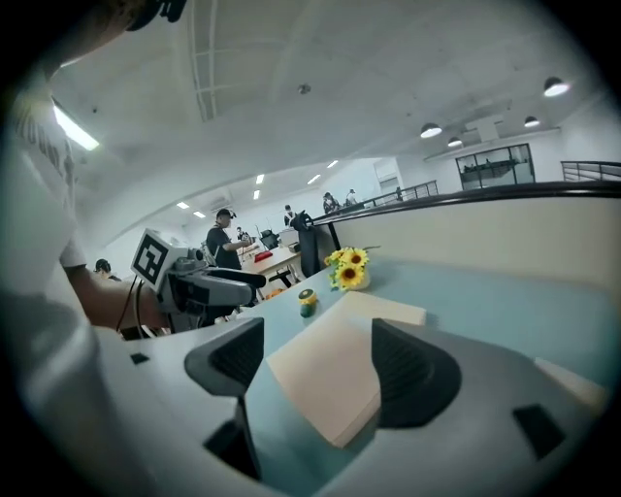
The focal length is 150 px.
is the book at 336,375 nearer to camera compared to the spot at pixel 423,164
yes
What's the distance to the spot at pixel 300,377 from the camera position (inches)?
9.2 inches.
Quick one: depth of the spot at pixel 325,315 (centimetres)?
39.9 centimetres.
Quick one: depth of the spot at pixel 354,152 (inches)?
134.8 inches, roughly.
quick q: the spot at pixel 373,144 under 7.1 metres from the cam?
yes
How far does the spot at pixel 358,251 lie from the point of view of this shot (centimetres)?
53.3 centimetres, roughly.
